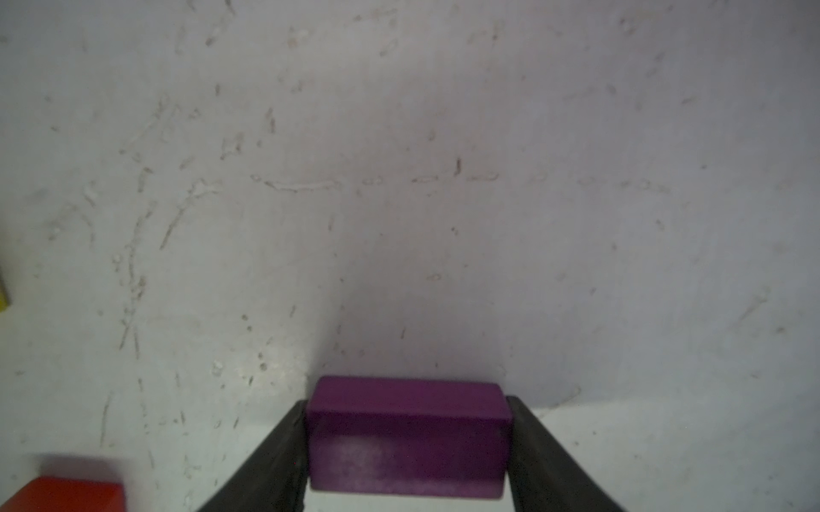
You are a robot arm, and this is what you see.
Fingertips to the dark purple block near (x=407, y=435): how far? Distance from the claw tips to the dark purple block near (x=407, y=435) is estimated at 11 millimeters.
